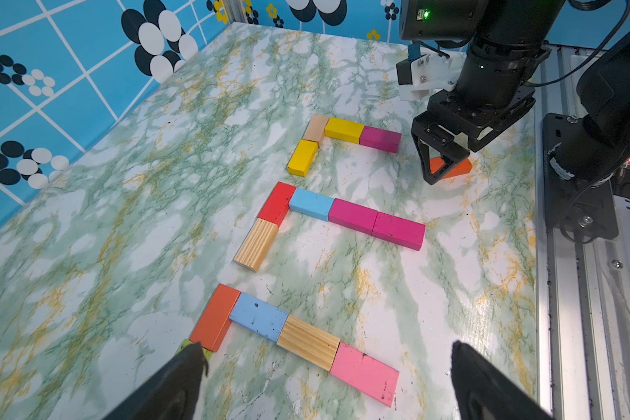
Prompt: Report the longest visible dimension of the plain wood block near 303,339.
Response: 2.3 in

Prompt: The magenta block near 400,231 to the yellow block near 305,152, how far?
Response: 7.1 in

